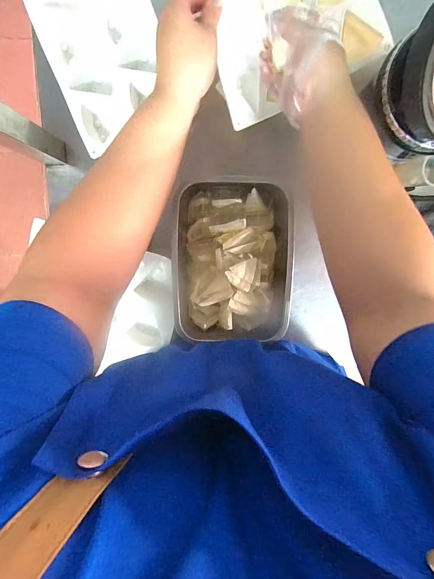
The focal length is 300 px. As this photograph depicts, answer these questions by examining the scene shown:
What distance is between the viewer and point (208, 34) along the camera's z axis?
0.28m

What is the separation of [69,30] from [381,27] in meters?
0.40

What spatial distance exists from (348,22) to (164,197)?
33.0 cm

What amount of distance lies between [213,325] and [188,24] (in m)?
0.34

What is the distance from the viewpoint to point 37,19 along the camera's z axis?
379mm

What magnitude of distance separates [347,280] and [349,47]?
308 millimetres

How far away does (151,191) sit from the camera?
0.932 feet

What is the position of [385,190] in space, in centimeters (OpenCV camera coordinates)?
(15.3, -9.1, 27.5)

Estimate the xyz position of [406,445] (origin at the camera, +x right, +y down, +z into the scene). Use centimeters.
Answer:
(10.6, 8.7, 16.8)

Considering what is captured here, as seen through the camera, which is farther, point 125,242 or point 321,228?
point 321,228

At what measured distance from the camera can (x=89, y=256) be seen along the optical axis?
25.7 centimetres

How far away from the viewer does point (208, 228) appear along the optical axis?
397 millimetres

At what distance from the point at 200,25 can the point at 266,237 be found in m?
0.23

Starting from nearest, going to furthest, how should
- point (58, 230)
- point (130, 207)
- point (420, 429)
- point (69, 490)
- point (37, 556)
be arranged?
point (37, 556) < point (69, 490) < point (420, 429) < point (58, 230) < point (130, 207)

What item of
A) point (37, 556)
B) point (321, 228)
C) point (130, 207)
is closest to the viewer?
point (37, 556)

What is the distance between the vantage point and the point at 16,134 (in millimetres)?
328

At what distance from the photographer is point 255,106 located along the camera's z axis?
1.253 ft

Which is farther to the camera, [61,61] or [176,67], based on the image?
[61,61]

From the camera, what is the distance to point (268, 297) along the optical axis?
1.335 ft

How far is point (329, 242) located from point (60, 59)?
0.41 metres

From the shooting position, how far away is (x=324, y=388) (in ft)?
0.72

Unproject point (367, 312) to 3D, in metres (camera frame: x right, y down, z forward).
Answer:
(0.140, 0.022, 0.281)
